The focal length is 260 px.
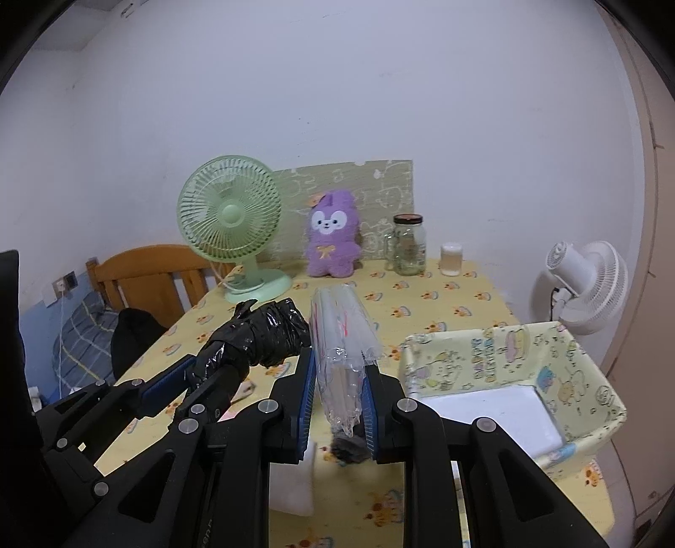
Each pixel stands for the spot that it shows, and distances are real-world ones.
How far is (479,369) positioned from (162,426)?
1.337ft

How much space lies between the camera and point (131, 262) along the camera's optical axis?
2.776ft

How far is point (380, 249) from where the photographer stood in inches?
28.75

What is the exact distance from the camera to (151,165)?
68.3 centimetres

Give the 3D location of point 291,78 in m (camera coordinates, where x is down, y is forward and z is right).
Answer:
(-0.587, 0.535, -0.121)

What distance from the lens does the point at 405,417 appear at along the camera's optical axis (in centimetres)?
7.2

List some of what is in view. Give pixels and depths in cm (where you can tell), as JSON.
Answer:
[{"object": "small white container", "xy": [451, 260], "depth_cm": 58.3}, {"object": "green desk fan", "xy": [230, 224], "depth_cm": 45.2}, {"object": "glass jar", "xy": [407, 245]}, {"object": "fabric-lined box", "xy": [599, 380]}, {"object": "white fan", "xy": [586, 287]}, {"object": "purple plush toy", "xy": [333, 237], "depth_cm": 62.4}]

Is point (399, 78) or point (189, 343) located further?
point (399, 78)

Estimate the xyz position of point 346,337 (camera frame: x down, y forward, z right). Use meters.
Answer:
(0.023, 0.125, 0.005)

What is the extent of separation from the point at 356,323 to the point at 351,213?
1.790ft

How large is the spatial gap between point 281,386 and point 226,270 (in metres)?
0.770

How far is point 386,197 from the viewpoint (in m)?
0.665

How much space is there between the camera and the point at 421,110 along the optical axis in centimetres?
53.8

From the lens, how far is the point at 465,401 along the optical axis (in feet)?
0.836

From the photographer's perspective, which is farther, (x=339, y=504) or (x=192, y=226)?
(x=192, y=226)

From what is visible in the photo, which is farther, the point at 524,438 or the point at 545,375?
the point at 545,375

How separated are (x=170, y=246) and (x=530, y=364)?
1020mm

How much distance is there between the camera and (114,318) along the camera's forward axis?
83.6 cm
